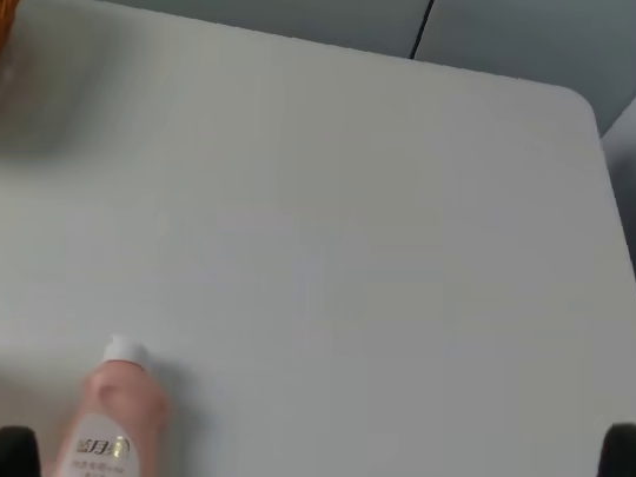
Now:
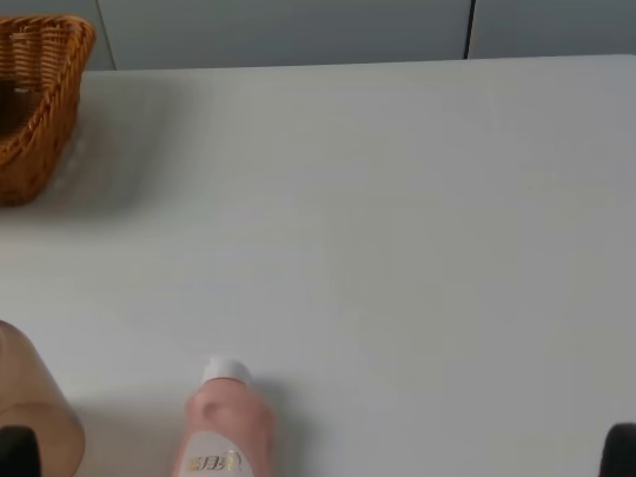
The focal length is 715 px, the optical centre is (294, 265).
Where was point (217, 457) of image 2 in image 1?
[106, 442]
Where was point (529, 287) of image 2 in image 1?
[426, 309]
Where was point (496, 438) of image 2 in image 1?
[369, 451]
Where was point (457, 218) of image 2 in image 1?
[374, 227]
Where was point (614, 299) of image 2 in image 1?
[498, 333]
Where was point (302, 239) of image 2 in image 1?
[223, 222]
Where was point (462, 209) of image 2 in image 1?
[381, 218]
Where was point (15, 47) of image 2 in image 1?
out of view
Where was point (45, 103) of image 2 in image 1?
out of view
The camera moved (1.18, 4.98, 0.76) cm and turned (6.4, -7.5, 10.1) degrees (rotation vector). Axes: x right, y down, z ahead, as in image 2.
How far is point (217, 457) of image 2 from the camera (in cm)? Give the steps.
Match in image 1: (106, 442)
Lens distortion: small
Corrected for the turn = (106, 442) rotated by (-6.4, 7.5, -10.1) degrees = (239, 547)
Shift in y = 547 − 457 = 90 px
Pixels from centre = 547 − 265 = 282 px
Depth = (focal length × move down − pixels from centre × move ahead) / shift = (715 × 4.98 − 282 × 0.76) / 90 = (3560.7 − 214.32) / 90 = 3346.38 / 90 = 37.2 cm
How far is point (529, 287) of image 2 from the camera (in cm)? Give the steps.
Match in image 1: (426, 309)
Lens distortion: small
Corrected for the turn = (426, 309) rotated by (-6.4, 7.5, -10.1) degrees = (541, 359)
Shift in y = 359 − 287 = 72 px
Pixels from centre = 359 − 265 = 94 px
Depth = (focal length × move down − pixels from centre × move ahead) / shift = (715 × 4.98 − 94 × 0.76) / 72 = (3560.7 − 71.44) / 72 = 3489.26 / 72 = 48.5 cm
